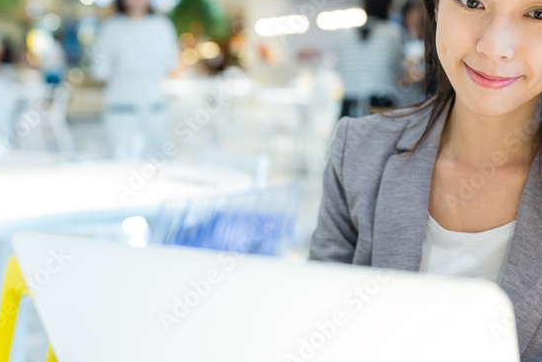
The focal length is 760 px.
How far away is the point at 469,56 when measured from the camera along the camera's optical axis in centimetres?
109

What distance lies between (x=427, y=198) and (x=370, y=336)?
79 cm

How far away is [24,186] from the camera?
217 cm

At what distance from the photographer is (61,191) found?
2097 millimetres

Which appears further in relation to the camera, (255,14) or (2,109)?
(255,14)

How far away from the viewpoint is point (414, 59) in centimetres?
578

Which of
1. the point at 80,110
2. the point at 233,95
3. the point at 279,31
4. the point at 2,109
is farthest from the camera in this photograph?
the point at 279,31

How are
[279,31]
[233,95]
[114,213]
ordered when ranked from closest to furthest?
[114,213] → [233,95] → [279,31]

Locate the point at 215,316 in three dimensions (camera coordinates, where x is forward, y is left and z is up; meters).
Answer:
(0.51, 0.04, -0.09)

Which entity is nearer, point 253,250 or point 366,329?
point 366,329

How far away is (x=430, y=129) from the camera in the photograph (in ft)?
4.27

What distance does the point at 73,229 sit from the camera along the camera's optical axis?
253 cm

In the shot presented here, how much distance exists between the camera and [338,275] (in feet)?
1.54

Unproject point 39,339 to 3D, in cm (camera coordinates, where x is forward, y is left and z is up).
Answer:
(305, 92, -63)

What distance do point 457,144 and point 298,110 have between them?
627 centimetres

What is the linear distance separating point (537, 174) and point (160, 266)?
2.56ft

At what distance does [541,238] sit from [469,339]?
0.70m

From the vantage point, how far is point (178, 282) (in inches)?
20.5

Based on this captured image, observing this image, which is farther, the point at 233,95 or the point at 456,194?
the point at 233,95

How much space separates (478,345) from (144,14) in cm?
409

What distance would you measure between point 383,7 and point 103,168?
2.91 meters

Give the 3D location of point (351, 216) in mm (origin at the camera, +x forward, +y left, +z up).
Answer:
(1324, -139, -61)

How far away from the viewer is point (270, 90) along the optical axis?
8717 millimetres
